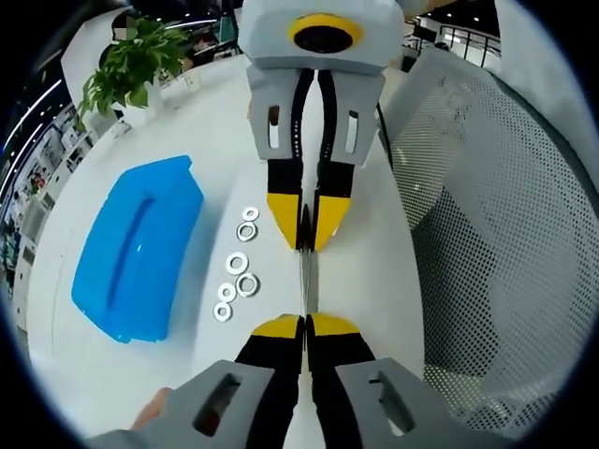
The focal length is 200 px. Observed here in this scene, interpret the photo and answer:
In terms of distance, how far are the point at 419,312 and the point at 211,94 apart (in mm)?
629

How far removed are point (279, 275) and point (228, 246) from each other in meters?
0.052

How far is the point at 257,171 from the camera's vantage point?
208mm

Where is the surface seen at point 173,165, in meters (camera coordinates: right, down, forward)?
(-0.126, -0.059, 0.156)

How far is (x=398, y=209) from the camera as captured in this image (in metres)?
0.170

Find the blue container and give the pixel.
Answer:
(131, 253)

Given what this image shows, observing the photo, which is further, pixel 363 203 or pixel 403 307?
pixel 363 203

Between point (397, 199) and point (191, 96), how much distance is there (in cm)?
64.0

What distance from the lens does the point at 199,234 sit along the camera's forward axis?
168mm

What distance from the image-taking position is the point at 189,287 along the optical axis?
140 mm

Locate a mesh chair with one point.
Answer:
(486, 206)

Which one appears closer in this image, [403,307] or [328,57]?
[328,57]

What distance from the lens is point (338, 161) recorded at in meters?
0.113

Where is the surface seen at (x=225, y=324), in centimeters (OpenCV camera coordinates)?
(-5.7, 7.2, 12.4)

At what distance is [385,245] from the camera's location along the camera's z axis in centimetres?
15.1

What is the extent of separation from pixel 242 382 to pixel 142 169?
8.95 inches

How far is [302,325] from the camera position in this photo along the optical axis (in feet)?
0.343

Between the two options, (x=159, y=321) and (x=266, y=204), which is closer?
(x=159, y=321)

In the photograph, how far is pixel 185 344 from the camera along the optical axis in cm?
11.3
